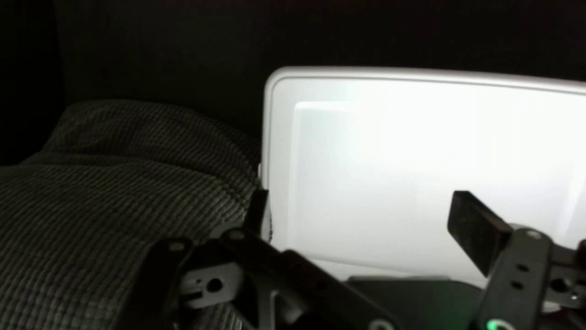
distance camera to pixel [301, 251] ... 65.3 centimeters
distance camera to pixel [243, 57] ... 68.0 centimeters
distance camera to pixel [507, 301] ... 7.7 centimeters
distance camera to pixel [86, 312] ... 36.9 centimeters
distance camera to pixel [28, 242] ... 41.1 centimeters
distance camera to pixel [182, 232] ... 47.0 centimeters
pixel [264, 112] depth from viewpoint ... 58.7 centimeters
